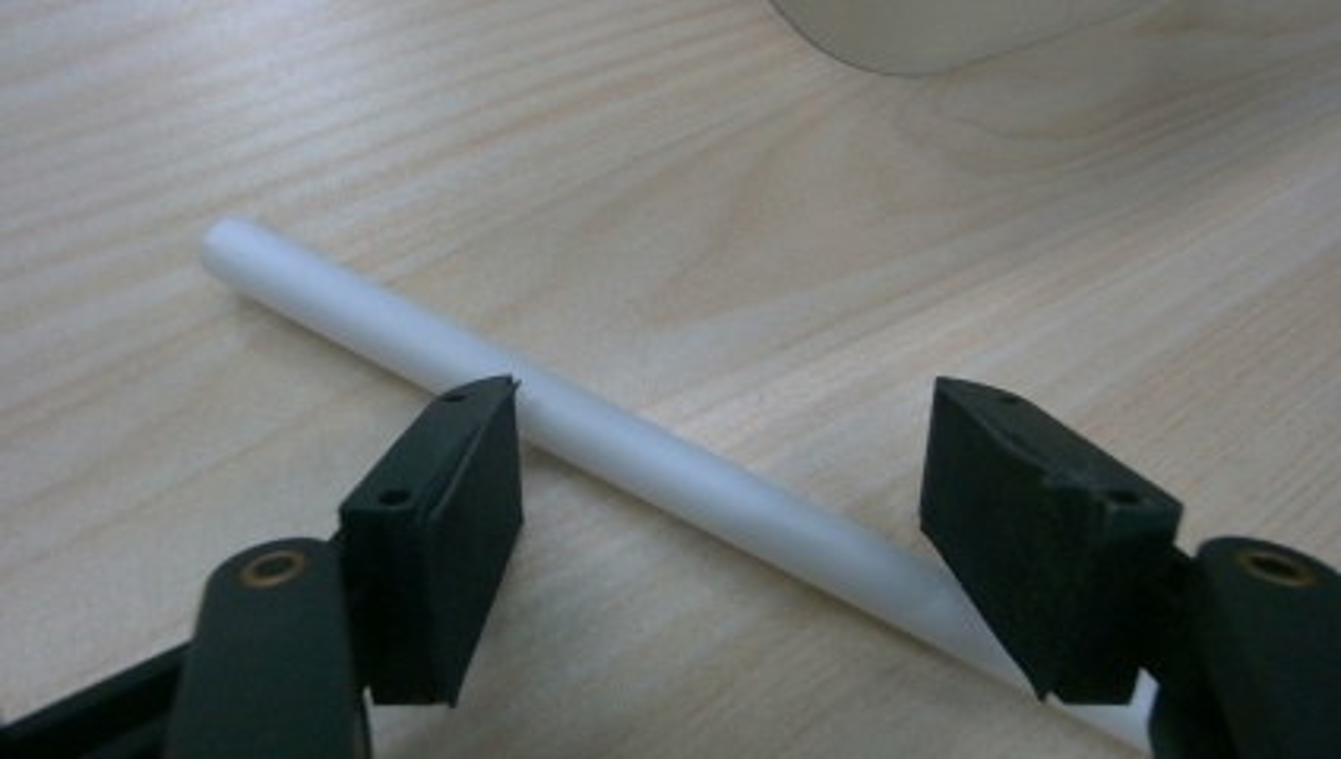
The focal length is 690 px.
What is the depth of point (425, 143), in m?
0.135
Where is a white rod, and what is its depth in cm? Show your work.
Location: (634, 453)
Opposite edges: (608, 483), (641, 418)
Size in pixels = √((641 − 608)² + (483 − 418)²) = 73 px
Physical size ≈ 1.1 cm
Depth = focal length × physical size / size in pixels = 690 × 1.1 / 73 = 10.4 cm
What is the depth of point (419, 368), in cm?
10.8
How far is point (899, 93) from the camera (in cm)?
15.6
